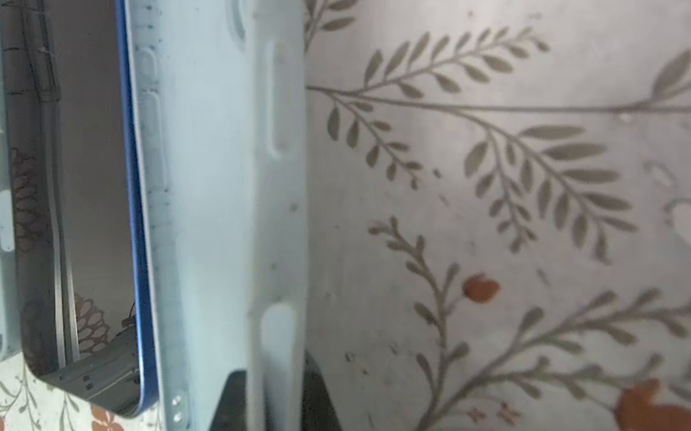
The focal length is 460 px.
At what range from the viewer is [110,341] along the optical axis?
0.147m

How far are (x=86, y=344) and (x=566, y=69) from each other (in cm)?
15.9

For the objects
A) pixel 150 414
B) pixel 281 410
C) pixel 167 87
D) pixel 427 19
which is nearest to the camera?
pixel 281 410

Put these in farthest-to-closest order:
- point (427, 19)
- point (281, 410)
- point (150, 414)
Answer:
point (150, 414), point (427, 19), point (281, 410)

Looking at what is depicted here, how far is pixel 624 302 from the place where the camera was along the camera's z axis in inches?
3.57

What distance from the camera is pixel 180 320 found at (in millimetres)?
131

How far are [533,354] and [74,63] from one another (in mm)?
145

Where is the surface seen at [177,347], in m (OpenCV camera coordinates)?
(-0.048, 0.034, 0.132)

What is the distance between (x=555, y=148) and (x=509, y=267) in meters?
0.023

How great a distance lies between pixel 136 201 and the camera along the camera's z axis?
0.428 feet

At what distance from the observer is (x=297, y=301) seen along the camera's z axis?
74mm

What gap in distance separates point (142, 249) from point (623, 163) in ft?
0.391

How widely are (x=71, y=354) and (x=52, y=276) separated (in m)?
0.026

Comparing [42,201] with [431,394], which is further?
[42,201]

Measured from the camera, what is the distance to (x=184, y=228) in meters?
0.125

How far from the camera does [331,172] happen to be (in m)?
0.110

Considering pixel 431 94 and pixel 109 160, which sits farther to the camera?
pixel 109 160

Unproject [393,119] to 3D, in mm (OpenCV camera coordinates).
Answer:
(10, -20, 102)

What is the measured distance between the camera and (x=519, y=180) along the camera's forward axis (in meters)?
0.094

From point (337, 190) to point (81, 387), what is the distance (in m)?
0.112

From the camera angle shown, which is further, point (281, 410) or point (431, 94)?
point (431, 94)

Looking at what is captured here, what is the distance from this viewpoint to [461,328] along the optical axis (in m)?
0.103

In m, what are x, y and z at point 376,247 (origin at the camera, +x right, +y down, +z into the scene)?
(0.006, 0.006, 0.108)
